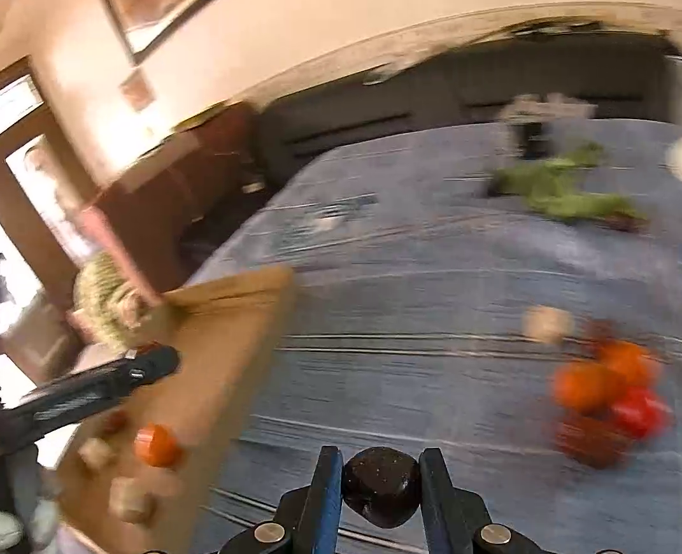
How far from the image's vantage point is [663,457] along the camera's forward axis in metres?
0.14

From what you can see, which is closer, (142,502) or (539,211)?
(142,502)

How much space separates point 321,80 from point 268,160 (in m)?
0.46

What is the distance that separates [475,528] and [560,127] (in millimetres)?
633

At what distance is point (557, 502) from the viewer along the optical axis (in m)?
0.15

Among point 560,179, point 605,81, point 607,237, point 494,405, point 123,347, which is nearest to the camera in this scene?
point 494,405

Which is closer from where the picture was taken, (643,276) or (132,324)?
(643,276)

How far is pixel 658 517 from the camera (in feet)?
0.39

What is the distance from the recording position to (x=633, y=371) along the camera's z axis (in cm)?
17.1

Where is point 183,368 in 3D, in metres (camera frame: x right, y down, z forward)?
(-0.168, 0.089, 0.382)

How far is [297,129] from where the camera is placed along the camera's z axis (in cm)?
164.2

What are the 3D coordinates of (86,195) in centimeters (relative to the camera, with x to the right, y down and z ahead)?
(-228.2, -85.3, 295.6)

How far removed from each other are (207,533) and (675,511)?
0.952 ft

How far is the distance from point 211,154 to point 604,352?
1.79 meters

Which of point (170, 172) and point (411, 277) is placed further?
point (170, 172)

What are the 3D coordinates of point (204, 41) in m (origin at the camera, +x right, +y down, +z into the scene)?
(-0.757, -1.335, 1.789)

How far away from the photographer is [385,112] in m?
1.39

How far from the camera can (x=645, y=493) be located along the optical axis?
0.13m

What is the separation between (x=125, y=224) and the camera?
142.5 centimetres

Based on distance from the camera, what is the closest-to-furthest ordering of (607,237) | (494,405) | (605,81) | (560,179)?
(494,405)
(607,237)
(560,179)
(605,81)

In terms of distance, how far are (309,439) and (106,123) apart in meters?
3.27

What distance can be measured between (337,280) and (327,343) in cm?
8.6

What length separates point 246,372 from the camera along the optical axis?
29.8 centimetres
